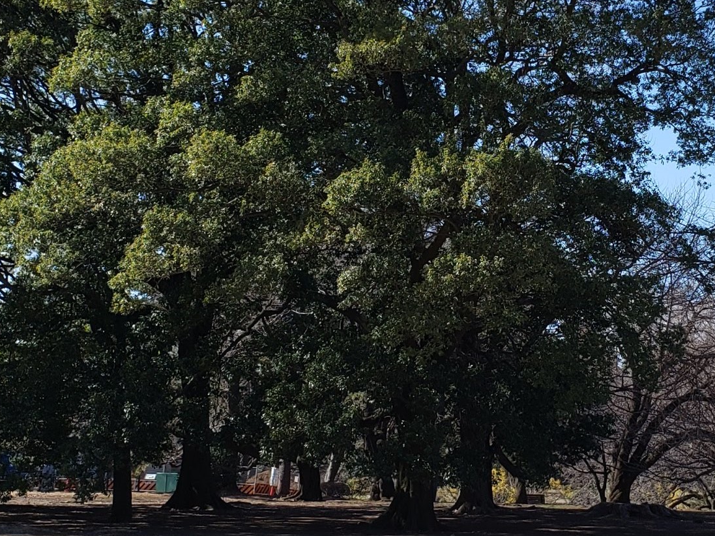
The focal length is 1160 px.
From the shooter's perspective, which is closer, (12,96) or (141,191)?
(141,191)

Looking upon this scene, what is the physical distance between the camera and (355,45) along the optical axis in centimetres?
1971

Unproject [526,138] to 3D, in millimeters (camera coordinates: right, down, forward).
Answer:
(3251, -2505, 22173)

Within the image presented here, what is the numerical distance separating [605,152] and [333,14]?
19.8 ft

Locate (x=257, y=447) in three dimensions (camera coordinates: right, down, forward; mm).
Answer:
(-1957, 3529, 23139)

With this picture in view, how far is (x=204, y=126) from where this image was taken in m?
20.8

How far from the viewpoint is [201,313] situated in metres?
22.6

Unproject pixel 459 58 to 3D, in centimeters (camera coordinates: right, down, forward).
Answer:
(189, -388, 2122)

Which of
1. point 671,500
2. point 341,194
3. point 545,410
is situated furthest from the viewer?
point 671,500

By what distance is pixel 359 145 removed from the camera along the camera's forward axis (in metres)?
20.1

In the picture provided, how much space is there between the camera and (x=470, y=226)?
1866 centimetres

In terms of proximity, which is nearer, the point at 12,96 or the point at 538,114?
the point at 538,114

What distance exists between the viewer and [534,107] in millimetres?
21261

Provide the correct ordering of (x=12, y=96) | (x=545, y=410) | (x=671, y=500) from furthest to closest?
1. (x=671, y=500)
2. (x=12, y=96)
3. (x=545, y=410)

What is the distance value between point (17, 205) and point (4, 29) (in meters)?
5.70

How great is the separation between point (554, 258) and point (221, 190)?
5.83 m

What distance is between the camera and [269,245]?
796 inches

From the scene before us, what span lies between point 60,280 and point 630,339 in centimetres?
1043

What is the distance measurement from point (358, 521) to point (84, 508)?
29.0 feet

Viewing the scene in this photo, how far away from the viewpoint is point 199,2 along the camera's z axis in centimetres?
2113

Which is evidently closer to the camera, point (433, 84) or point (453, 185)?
point (453, 185)

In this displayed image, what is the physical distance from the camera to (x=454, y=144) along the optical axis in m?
20.0

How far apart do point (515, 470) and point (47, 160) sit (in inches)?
431
